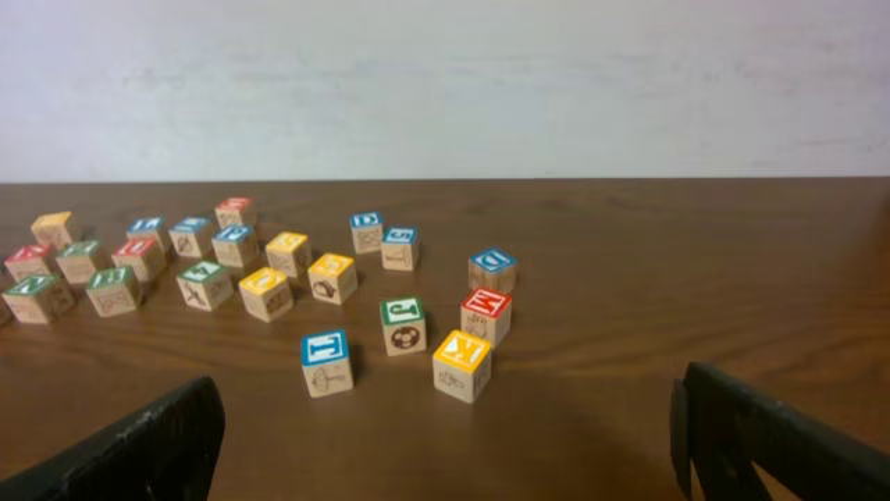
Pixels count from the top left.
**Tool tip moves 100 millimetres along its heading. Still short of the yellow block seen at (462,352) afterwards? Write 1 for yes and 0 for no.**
1

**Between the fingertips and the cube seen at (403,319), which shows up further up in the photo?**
the cube seen at (403,319)

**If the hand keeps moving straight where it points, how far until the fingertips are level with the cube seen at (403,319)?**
roughly 206 millimetres

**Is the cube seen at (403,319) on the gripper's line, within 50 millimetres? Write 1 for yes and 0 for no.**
0

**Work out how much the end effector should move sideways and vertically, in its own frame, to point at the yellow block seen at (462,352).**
13 millimetres to the right, then 115 millimetres down

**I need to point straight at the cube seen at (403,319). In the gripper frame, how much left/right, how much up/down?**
28 millimetres to the left, then 112 millimetres down

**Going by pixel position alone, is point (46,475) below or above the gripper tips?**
below

